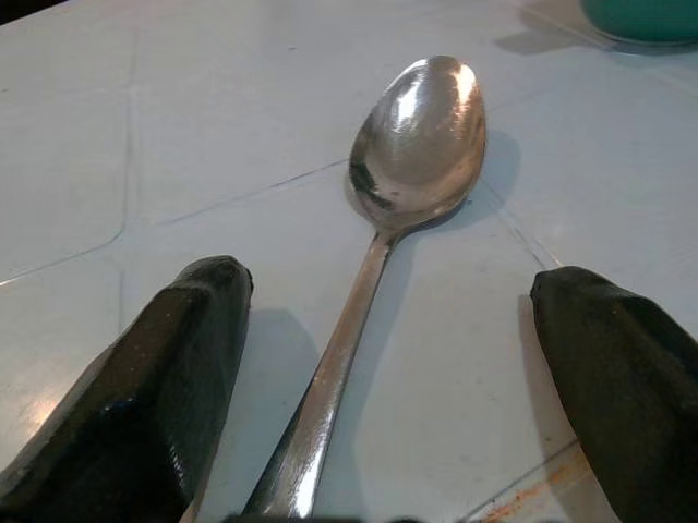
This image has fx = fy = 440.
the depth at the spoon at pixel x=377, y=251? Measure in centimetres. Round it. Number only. 12
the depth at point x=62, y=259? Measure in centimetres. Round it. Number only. 13
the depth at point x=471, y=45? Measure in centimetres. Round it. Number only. 22
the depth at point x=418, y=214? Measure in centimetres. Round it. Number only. 12
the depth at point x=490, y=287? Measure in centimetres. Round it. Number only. 11
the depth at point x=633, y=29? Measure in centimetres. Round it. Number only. 20
